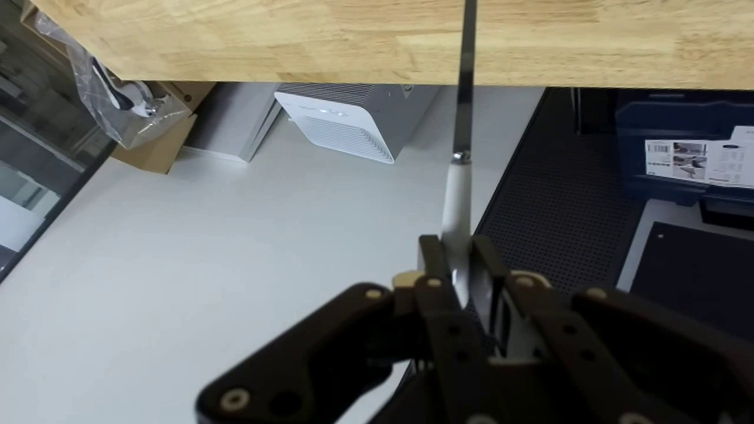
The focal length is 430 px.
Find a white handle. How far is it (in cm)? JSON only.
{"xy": [456, 209], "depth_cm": 15.6}
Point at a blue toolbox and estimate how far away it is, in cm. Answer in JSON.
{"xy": [663, 115], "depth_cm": 64.8}
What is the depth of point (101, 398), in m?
1.382
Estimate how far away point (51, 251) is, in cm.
210.2
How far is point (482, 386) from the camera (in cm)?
7.8
